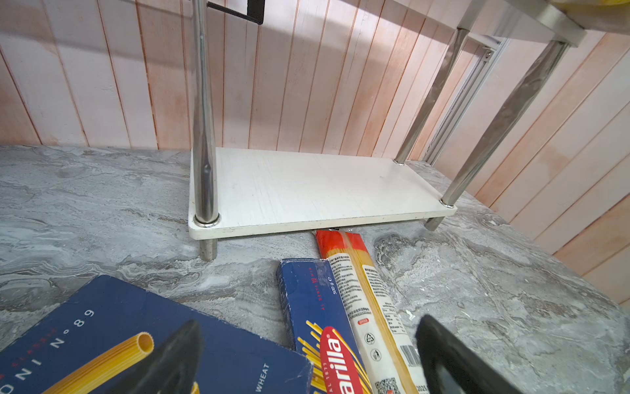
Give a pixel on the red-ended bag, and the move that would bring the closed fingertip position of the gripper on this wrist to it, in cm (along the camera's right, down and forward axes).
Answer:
(361, 293), offset (6.8, 5.6, 18.8)

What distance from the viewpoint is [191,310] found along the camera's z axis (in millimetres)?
183

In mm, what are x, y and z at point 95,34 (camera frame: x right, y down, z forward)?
(-357, -265, 370)

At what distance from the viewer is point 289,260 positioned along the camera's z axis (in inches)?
11.49

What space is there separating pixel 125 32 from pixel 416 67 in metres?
0.697

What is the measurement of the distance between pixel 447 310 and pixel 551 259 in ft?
1.394

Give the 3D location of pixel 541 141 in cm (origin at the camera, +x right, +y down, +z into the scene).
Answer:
(65.2, -16.3, 61.6)

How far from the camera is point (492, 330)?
33.2 cm

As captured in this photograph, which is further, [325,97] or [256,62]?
[325,97]

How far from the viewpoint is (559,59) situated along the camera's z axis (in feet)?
1.014

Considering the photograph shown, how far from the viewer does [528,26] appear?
28.2cm

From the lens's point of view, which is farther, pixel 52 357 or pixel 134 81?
pixel 134 81

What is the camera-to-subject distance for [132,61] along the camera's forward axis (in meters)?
0.406

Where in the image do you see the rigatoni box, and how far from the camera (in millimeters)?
(112, 317), 171 millimeters

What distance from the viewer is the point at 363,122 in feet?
2.249

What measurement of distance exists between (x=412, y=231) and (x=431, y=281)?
0.120 metres

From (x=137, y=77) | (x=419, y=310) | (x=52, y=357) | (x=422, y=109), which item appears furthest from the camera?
(x=422, y=109)

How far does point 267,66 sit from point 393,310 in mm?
509

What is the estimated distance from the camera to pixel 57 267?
0.250m
